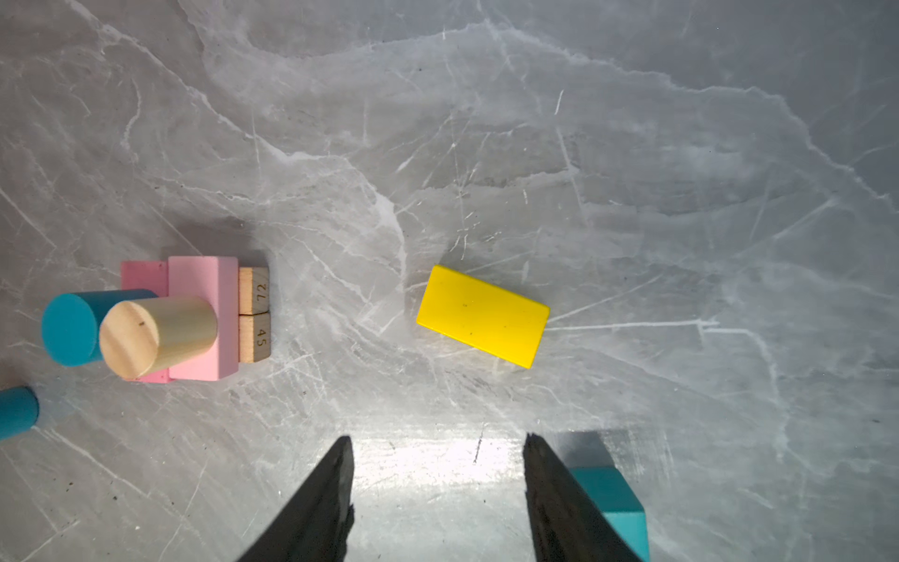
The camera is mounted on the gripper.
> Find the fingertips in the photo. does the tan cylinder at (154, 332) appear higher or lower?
higher
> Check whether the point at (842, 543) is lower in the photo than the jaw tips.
yes
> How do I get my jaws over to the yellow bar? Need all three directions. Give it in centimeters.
right: 1.8 centimetres / up: 0.1 centimetres / forward: 6.9 centimetres
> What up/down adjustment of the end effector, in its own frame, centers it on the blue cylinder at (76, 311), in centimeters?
up: 1.3 centimetres
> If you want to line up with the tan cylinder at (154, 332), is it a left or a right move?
left
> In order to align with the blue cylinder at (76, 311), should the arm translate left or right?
left
